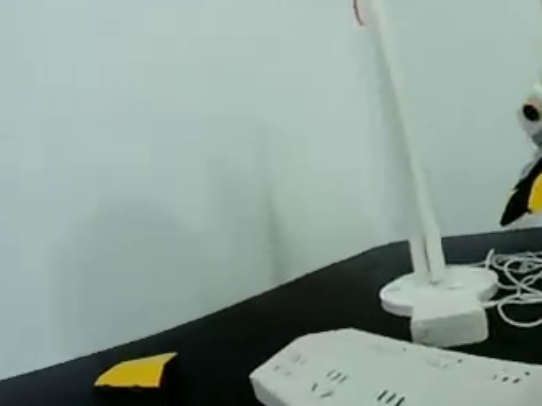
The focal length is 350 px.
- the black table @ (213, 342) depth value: 38.7 centimeters.
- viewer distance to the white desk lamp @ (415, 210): 37.6 centimeters.
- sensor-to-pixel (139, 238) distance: 47.9 centimeters.
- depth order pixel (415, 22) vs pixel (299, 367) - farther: Pixel (415, 22).
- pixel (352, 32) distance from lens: 87.5 centimeters.
